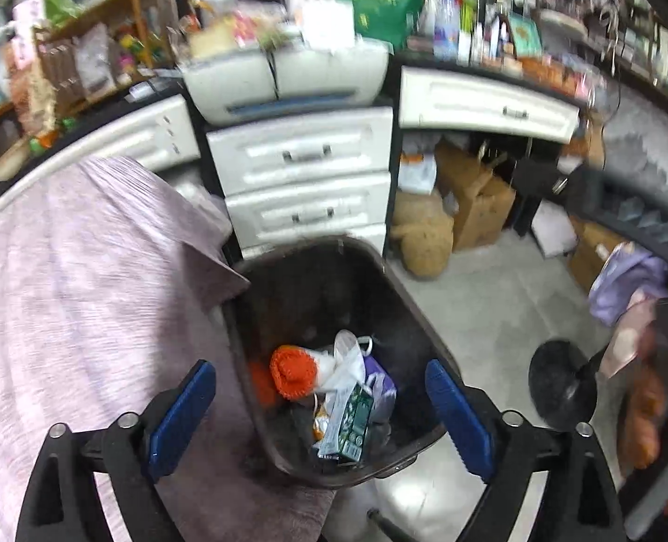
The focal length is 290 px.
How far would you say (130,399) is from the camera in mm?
94

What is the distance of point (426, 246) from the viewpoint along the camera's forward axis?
0.907m

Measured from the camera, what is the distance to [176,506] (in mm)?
78

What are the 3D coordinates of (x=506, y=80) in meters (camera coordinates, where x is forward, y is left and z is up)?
(0.556, -0.484, 0.532)

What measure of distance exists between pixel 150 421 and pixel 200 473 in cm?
8.0

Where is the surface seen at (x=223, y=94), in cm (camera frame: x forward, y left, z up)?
(45.9, 21.1, 35.1)

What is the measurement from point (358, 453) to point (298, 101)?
2.105 ft

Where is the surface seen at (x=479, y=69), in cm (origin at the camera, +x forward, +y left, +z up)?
(53.0, -37.7, 52.0)

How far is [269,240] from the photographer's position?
31.10 inches

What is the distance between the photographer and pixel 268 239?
0.787 m

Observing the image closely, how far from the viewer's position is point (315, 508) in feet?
0.688

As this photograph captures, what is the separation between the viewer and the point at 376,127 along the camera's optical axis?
2.045 feet

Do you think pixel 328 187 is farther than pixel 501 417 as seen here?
Yes

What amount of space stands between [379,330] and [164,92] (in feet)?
2.042

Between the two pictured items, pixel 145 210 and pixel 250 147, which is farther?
pixel 250 147

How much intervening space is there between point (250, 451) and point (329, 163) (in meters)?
0.632

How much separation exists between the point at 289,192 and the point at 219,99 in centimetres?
29.4

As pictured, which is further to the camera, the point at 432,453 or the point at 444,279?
the point at 444,279

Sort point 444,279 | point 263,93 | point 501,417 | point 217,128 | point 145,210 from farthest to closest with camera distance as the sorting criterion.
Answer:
point 444,279
point 217,128
point 263,93
point 145,210
point 501,417

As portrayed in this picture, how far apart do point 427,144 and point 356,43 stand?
0.666 m

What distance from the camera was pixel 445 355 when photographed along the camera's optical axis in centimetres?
27.5

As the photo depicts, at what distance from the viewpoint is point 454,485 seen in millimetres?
568

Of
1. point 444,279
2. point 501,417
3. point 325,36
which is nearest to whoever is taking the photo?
point 501,417
